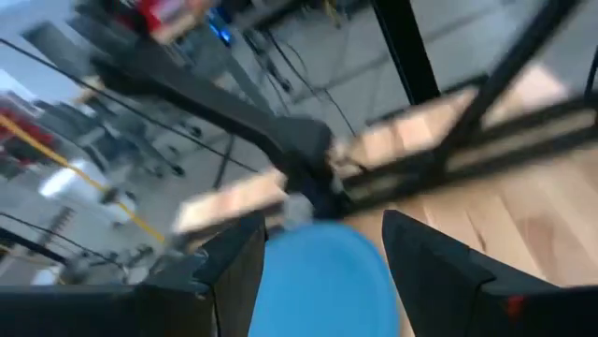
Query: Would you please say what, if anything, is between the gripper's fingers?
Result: A blue, rounded object that looks like a plate or bowl is between the two dark fingers, though it isn't clear whether they are gripping it.
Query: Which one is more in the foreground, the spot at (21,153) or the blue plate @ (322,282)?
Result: blue plate @ (322,282)
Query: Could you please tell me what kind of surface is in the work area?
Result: It is a light-coloured wooden surface, such as a tabletop.
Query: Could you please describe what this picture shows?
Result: A blurry, tilted view past two dark gripper fingers shows a blue rounded object, a light wooden surface with black bars or frame parts, and a cluttered room with a grey floor and cables in the background.
